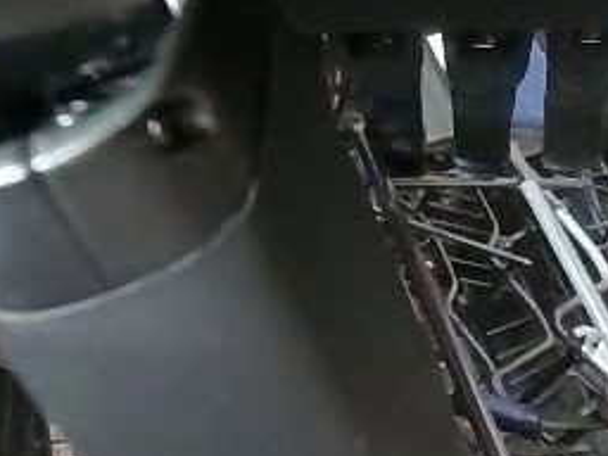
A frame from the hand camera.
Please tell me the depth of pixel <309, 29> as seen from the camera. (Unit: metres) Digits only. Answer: 0.075
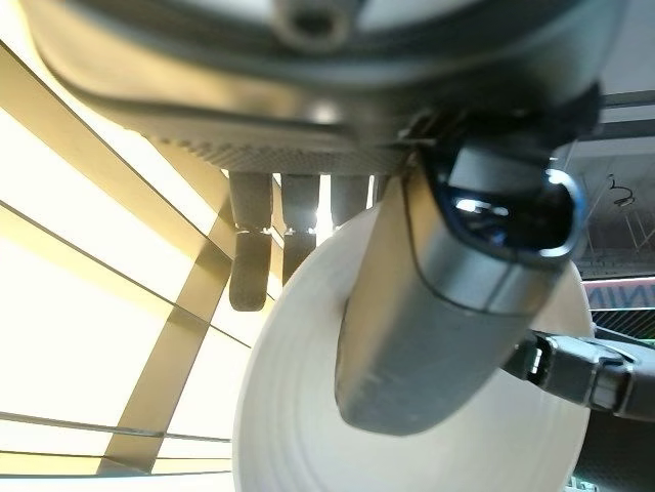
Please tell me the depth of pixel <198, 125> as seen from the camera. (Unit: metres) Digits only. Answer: 0.062
